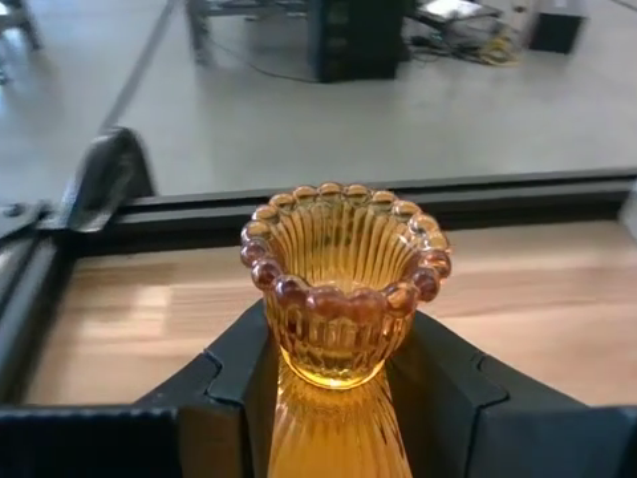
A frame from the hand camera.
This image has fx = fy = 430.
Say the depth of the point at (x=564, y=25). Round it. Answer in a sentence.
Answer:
I'd estimate 120 inches.
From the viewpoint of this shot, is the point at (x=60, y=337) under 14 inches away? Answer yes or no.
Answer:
Yes.
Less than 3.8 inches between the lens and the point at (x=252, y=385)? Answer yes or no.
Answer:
Yes.
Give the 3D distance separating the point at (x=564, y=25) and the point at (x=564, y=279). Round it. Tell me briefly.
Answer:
About 141 inches.
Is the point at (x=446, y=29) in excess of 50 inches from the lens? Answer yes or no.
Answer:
Yes.
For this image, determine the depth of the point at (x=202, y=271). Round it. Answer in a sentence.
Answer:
It's 8 inches away.
